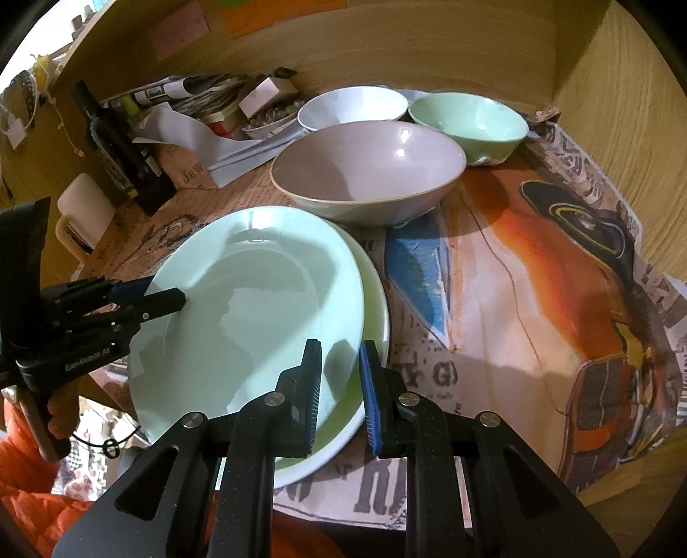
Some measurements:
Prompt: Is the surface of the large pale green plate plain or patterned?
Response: Plain

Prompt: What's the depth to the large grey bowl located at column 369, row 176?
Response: Close to 24.9 cm.

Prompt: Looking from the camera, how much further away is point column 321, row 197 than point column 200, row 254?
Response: Depth difference is 3.6 cm.

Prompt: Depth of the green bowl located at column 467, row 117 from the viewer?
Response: About 27.2 cm.

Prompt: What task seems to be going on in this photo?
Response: Grippers seem to be handling plates on a table that also holds bowls.

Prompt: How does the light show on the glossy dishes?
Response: It leaves bright reflections on their shiny surfaces.

